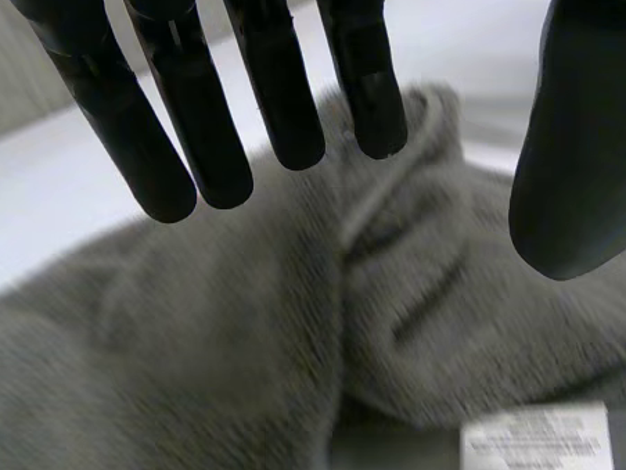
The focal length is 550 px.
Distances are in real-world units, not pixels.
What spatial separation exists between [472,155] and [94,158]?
1.209 ft

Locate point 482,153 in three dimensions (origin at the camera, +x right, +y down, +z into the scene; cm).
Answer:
(11.5, -5.5, 36.4)

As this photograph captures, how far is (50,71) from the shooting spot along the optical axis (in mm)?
711

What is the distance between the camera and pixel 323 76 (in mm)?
587

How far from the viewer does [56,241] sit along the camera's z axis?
0.417 metres

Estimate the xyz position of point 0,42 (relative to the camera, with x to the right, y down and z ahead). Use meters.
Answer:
(-0.378, -0.233, 0.668)

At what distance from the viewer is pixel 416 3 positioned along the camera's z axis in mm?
729

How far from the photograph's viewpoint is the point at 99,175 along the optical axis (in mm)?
505

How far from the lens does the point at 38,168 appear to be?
22.18 inches

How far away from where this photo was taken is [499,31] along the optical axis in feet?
1.848

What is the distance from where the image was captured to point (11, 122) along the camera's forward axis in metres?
0.704

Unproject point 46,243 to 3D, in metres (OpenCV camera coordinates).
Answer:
(-0.202, 0.006, 0.419)

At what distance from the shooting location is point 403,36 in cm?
62.2

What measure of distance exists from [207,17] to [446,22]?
0.370 m
